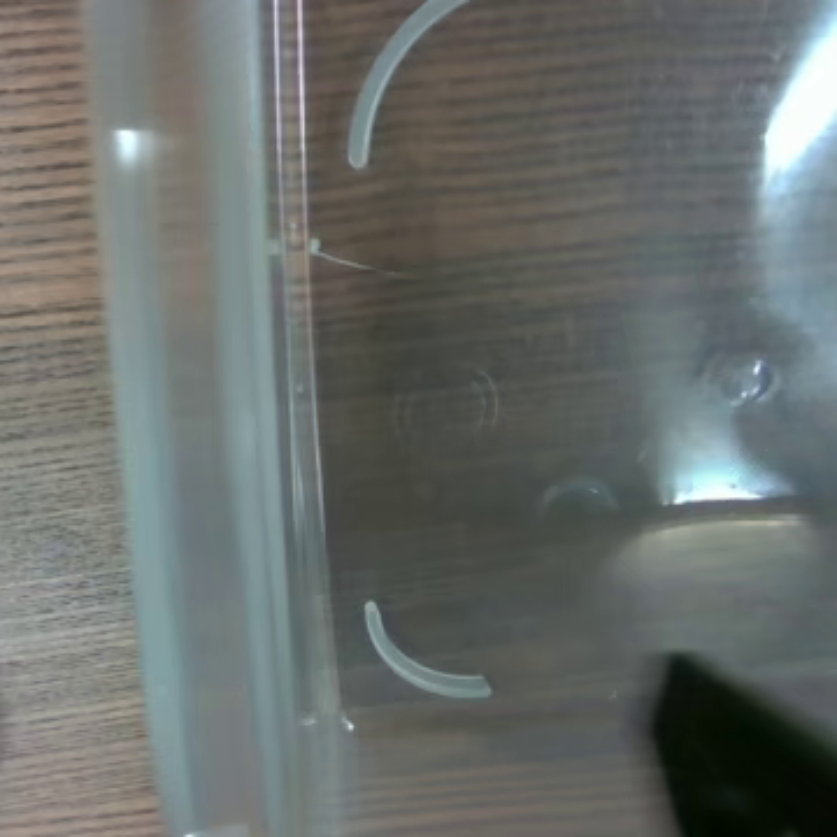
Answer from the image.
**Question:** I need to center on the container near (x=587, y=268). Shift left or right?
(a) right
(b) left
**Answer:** (a)

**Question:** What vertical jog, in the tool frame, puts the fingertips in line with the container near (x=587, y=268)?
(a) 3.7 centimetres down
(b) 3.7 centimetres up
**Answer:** (b)

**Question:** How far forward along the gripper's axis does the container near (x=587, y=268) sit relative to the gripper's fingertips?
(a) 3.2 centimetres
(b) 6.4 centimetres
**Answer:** (b)

